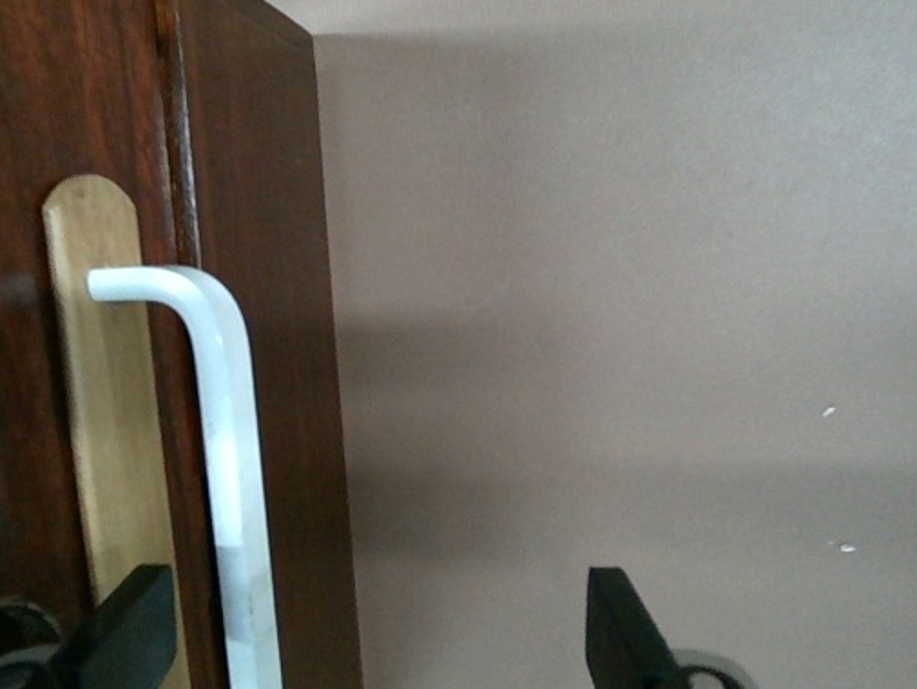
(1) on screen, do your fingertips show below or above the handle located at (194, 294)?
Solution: Below
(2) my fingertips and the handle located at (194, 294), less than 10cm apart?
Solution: Yes
